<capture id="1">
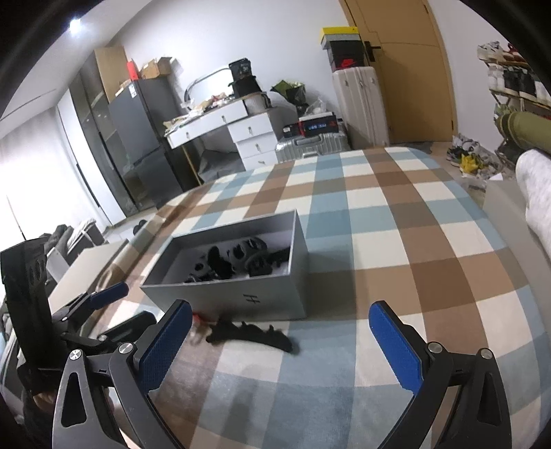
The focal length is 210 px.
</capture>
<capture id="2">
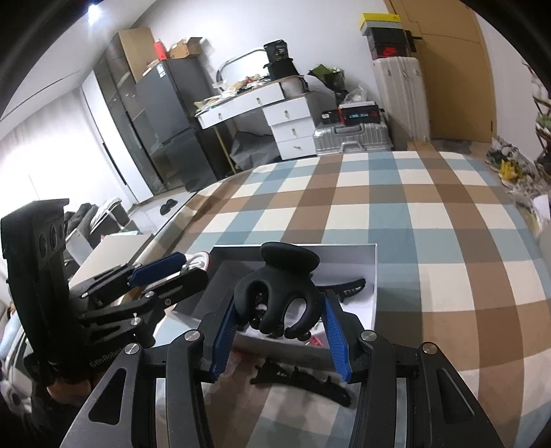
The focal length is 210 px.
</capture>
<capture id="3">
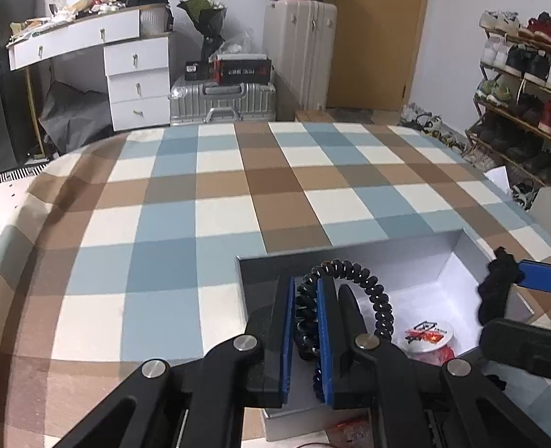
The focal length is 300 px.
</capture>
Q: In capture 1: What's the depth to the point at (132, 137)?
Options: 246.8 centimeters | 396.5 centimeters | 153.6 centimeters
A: 153.6 centimeters
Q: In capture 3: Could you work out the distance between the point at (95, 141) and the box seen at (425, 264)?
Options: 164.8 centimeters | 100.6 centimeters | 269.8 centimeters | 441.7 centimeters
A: 164.8 centimeters
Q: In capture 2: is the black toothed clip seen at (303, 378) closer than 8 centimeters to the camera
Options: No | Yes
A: No
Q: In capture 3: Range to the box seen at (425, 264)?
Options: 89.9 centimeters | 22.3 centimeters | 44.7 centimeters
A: 22.3 centimeters
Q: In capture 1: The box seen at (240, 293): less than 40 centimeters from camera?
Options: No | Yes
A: Yes
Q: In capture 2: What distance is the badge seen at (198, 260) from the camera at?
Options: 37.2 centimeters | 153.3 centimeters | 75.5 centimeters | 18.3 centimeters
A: 18.3 centimeters
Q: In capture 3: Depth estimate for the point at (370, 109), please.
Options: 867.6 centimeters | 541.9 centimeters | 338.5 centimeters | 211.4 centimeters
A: 211.4 centimeters
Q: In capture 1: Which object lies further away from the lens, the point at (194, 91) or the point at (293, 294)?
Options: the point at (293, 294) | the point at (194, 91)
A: the point at (194, 91)
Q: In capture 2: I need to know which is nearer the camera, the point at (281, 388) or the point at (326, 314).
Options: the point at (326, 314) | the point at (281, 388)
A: the point at (326, 314)
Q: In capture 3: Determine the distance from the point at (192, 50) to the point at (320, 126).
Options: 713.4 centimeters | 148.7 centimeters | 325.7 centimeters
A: 148.7 centimeters
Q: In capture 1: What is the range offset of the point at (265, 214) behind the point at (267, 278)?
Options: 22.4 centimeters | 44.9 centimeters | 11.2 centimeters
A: 22.4 centimeters
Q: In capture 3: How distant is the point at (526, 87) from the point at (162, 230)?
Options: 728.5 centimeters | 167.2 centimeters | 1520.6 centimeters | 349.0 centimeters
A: 167.2 centimeters
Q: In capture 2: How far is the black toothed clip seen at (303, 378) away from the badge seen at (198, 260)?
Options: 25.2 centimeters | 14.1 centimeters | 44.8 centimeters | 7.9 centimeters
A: 14.1 centimeters
